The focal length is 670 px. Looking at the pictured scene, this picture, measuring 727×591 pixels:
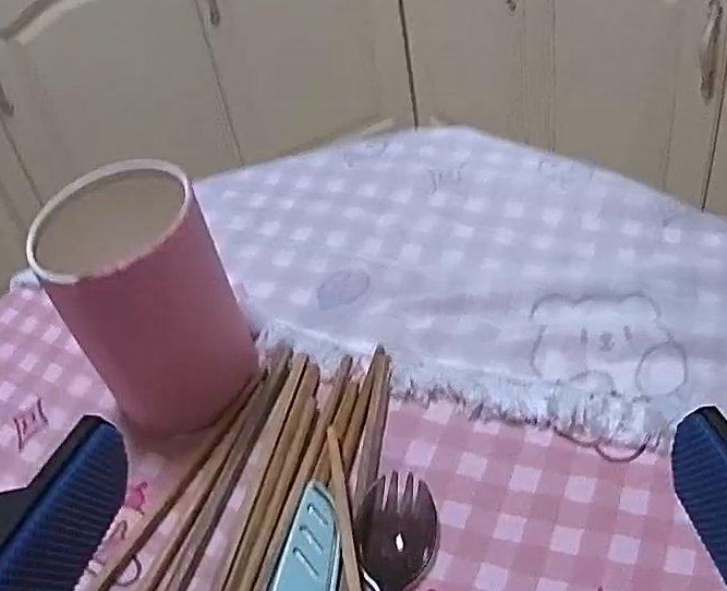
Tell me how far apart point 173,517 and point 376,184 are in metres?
0.245

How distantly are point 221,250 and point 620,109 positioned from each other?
74.7 centimetres

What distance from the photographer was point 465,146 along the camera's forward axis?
0.447 metres

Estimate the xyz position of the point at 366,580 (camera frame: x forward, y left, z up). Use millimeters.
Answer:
(252, 0, -114)

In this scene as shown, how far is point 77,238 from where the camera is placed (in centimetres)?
30.0

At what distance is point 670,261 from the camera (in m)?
0.343

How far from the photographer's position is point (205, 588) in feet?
0.869

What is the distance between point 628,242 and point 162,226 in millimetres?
249

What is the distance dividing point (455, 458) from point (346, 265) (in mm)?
140

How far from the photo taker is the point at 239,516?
28.1 centimetres

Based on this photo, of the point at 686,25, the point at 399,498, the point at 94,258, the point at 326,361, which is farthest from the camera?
the point at 686,25

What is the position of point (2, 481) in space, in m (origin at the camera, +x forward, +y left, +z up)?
(0.313, 0.192, -0.103)

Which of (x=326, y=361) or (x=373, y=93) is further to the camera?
(x=373, y=93)

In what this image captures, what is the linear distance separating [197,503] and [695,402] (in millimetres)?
231

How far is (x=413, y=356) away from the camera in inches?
13.04

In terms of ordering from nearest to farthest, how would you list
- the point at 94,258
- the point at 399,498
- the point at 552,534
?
1. the point at 552,534
2. the point at 399,498
3. the point at 94,258

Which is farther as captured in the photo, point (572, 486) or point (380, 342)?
point (380, 342)

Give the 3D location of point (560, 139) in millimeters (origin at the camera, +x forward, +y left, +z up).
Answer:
(1108, -341, 268)

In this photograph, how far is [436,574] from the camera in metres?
0.255

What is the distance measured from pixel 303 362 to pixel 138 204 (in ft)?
0.367

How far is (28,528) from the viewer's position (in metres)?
0.081

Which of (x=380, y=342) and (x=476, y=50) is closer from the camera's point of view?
(x=380, y=342)

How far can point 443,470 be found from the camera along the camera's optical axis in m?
0.288
